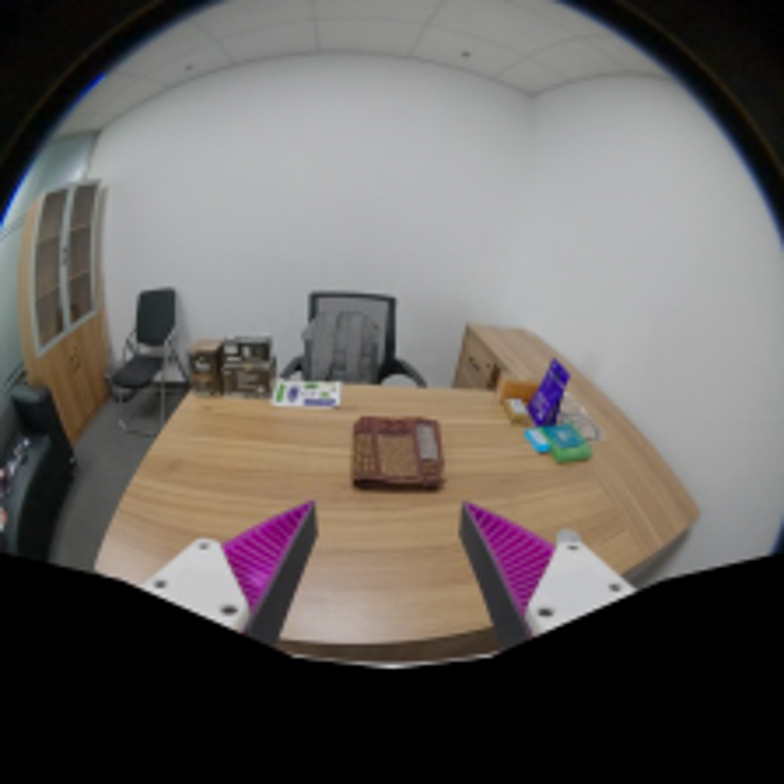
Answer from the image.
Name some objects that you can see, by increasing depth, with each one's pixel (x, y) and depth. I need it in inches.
1. brown folded cloth bag: [386, 449]; 25.5 in
2. dark cardboard box: [239, 348]; 28.5 in
3. green packet: [565, 442]; 29.3 in
4. blue packet: [537, 439]; 29.9 in
5. dark cardboard box: [253, 379]; 30.4 in
6. blue packet: [544, 407]; 32.6 in
7. white printed paper: [288, 393]; 33.2 in
8. orange cardboard box: [509, 386]; 36.6 in
9. gray backpack: [337, 344]; 50.3 in
10. black office chair: [320, 302]; 53.4 in
11. wooden cabinet: [477, 365]; 59.6 in
12. black office chair: [148, 348]; 69.5 in

